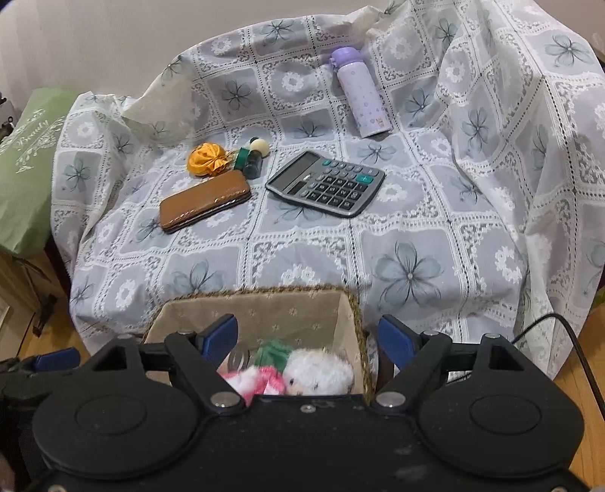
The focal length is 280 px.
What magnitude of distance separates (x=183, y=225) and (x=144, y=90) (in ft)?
1.445

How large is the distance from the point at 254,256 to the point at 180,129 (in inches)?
18.51

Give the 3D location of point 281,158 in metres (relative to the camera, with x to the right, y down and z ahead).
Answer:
(-0.052, -0.168, 0.505)

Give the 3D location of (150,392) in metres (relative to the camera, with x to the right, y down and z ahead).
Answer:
(-0.037, 0.033, 0.052)

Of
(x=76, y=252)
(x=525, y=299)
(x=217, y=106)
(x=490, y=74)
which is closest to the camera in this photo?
(x=525, y=299)

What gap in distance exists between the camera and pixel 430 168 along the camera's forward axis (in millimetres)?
381

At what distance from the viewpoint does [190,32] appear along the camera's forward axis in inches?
17.63

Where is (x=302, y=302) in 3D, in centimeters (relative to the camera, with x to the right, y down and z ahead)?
(-0.7, 5.5, 29.3)

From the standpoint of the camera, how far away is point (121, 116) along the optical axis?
528 mm

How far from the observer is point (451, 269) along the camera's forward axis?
0.896 ft

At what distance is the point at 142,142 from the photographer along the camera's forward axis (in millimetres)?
581

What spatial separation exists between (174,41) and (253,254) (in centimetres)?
54.9

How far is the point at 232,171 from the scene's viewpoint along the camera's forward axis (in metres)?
0.453

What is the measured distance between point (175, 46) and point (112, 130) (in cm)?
24.5

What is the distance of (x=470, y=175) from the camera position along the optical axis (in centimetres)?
35.8

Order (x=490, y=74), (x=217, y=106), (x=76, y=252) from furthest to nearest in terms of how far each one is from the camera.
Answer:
(x=217, y=106) > (x=76, y=252) > (x=490, y=74)

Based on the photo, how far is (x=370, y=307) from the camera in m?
0.285

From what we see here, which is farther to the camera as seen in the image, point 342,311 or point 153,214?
point 153,214

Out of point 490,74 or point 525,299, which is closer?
point 525,299

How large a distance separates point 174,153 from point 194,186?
0.253 m

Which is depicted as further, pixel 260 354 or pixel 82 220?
pixel 82 220

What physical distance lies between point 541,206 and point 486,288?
0.105 m

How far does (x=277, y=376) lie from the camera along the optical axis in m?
0.212
